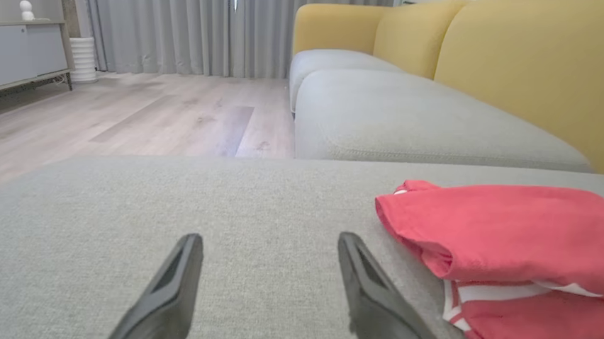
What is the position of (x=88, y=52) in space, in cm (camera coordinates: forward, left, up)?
(286.5, 179.3, 99.0)

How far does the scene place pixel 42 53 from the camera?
225.8 centimetres

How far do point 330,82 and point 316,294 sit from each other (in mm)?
1086

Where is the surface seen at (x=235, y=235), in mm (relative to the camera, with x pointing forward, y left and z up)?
(277, 54, -54)

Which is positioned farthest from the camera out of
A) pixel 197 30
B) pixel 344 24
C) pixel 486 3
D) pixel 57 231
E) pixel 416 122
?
pixel 197 30

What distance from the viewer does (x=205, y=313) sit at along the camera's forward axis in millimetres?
202

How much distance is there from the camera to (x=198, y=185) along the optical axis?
36.4 cm

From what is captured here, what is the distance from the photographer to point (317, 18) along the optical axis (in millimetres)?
2720

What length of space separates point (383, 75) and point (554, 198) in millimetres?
1144

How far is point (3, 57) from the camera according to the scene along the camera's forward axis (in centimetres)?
189.5

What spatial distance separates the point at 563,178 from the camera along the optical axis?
18.72 inches

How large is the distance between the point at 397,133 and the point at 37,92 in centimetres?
284.2

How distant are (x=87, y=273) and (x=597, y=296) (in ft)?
1.10

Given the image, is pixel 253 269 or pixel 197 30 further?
pixel 197 30

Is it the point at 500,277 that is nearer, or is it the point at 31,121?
the point at 500,277

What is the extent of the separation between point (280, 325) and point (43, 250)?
0.20m

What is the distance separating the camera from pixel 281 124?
6.809ft

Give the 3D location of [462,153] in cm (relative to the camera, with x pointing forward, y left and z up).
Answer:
(67.9, -29.6, 2.8)

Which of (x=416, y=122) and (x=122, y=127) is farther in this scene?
(x=122, y=127)

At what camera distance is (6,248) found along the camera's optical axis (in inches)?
9.69

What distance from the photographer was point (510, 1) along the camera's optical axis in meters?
1.25

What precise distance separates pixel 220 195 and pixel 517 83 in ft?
3.42

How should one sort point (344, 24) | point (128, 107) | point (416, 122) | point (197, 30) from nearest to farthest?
point (416, 122)
point (128, 107)
point (344, 24)
point (197, 30)
